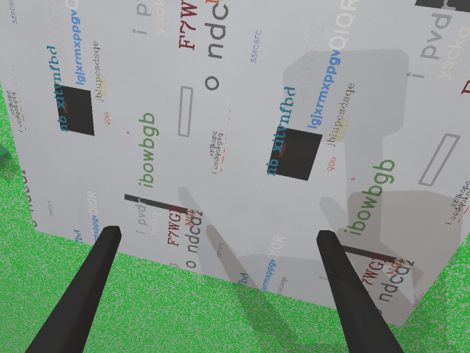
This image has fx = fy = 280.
Can you confirm the sheet of paper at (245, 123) lies to the right of the end effector?
yep
Along the direction of approach, how far does the sheet of paper lie ahead of the tips, in cm?
6.5cm
How far should you strafe to line up with the point at (98, 215), in cm?
left 9.3cm
The gripper needs to line up with the point at (263, 295); what side-to-side move does that take, in cm?
right 3.4cm
How far do the fingertips need to slide left or right to match up with the point at (31, 267), in cm?
left 17.8cm
Suppose you drive the end effector forward by 3.5cm. Would you still come up short of the point at (98, 215)?
yep
Please report the distance between the lens and the point at (263, 295). (in cm)
21.4cm
Would the gripper still be short of the point at (31, 267) after advancing 10cm in the direction it points?
nope
